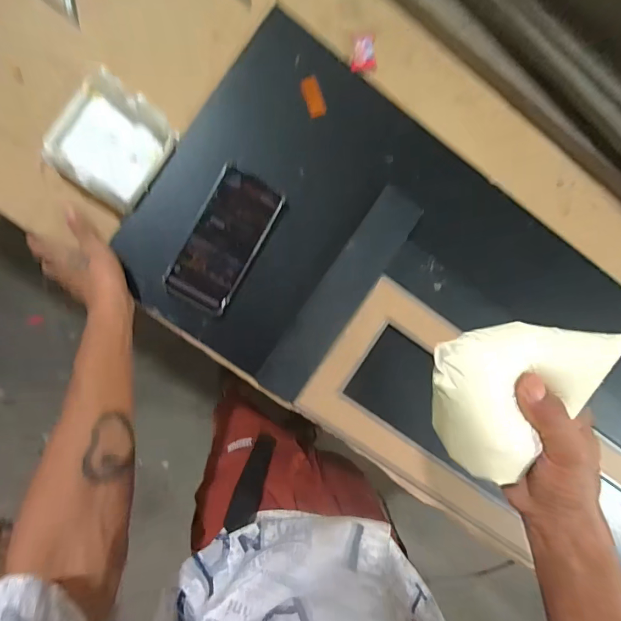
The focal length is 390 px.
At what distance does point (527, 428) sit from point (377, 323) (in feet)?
0.761

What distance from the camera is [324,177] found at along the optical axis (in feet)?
1.575

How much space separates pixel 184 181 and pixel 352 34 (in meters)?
0.267

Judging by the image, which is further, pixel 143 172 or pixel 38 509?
pixel 143 172

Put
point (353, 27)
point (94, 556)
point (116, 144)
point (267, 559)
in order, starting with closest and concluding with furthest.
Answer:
point (94, 556) < point (267, 559) < point (116, 144) < point (353, 27)

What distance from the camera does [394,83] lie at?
0.490m

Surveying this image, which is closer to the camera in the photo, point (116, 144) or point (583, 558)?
point (583, 558)

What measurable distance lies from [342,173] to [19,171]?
363mm

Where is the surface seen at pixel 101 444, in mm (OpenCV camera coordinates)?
(-179, 115, 314)

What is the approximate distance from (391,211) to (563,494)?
0.332 m

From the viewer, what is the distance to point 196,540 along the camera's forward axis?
466 millimetres

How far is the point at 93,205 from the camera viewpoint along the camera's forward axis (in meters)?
0.430

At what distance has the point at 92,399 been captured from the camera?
0.328m

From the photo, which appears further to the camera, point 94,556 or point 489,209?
point 489,209

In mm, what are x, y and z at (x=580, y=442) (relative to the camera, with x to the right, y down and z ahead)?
(180, 90, 269)

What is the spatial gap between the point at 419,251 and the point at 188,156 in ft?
0.973

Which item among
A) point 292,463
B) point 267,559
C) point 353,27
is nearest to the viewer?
point 267,559

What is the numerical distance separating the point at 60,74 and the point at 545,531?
0.638m

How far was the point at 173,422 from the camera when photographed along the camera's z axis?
1269 millimetres

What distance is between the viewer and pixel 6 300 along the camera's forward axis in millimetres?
1125

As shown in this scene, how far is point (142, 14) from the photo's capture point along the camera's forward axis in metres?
0.449

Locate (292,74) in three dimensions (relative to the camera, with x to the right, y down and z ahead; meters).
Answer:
(-0.024, -0.274, 0.469)

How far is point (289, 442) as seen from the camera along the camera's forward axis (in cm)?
65.6
